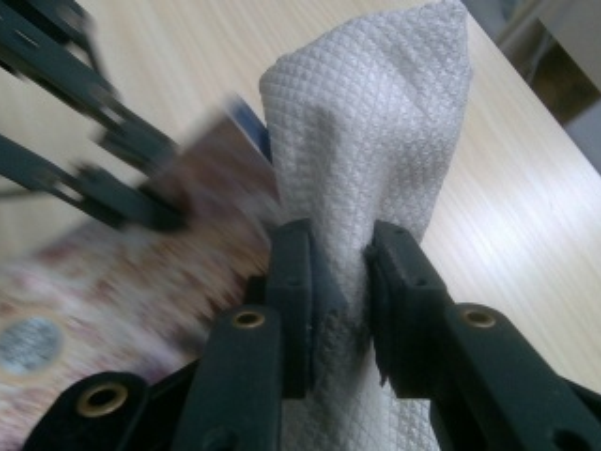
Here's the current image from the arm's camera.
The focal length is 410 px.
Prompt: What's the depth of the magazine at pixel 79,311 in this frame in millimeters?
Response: It's roughly 181 mm from the lens.

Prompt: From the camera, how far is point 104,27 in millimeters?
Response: 269 mm or so.

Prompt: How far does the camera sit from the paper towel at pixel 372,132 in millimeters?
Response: Looks like 91 mm.

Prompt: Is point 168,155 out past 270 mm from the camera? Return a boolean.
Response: false

